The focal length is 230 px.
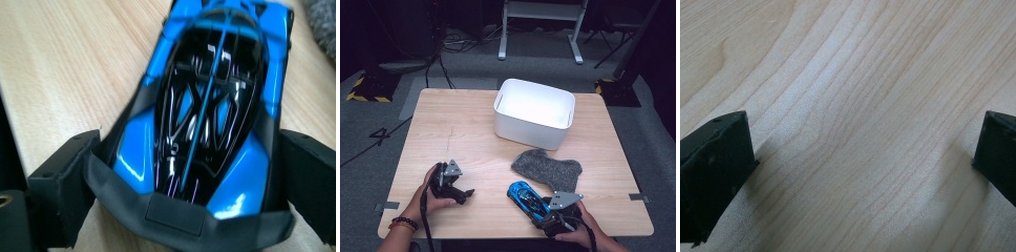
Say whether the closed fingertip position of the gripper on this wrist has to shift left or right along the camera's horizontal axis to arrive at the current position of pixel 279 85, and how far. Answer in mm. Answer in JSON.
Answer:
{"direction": "right", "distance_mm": 34}

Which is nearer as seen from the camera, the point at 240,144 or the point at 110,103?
the point at 240,144

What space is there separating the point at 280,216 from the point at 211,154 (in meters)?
0.03

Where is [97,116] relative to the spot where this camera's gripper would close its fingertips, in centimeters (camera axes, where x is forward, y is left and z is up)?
(0.9, 4.6, 1.1)

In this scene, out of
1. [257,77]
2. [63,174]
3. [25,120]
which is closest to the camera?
[63,174]

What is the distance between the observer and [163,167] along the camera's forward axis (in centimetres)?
7.6

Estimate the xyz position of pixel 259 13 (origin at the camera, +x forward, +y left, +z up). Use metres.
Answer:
(0.117, -0.047, 0.058)

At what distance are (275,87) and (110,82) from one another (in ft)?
0.29

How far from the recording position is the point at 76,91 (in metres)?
0.13

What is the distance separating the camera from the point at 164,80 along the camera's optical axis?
0.09 m

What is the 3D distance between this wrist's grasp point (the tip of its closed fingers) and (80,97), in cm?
6.3

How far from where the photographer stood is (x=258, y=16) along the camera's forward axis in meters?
0.12

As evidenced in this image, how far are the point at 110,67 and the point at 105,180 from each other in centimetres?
8.5

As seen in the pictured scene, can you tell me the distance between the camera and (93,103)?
126mm

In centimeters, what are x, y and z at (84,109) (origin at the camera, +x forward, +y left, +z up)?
(12.4, 4.5, 0.9)

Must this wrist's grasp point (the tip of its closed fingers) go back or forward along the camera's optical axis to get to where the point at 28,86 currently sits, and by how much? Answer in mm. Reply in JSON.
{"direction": "forward", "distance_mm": 19}

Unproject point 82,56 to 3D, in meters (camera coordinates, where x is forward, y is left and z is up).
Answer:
(0.141, 0.053, 0.043)

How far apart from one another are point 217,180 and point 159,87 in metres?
0.04

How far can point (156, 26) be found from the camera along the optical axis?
0.15 m

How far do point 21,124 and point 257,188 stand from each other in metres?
0.12

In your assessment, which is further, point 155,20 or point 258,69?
point 155,20

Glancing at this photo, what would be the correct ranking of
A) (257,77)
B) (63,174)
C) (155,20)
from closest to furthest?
1. (63,174)
2. (257,77)
3. (155,20)

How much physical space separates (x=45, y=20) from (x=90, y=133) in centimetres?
11.5

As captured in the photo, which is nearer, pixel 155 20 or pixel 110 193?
pixel 110 193

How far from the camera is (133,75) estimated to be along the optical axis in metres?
0.14

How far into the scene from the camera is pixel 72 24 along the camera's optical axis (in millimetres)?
154

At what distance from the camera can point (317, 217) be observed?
0.217 ft
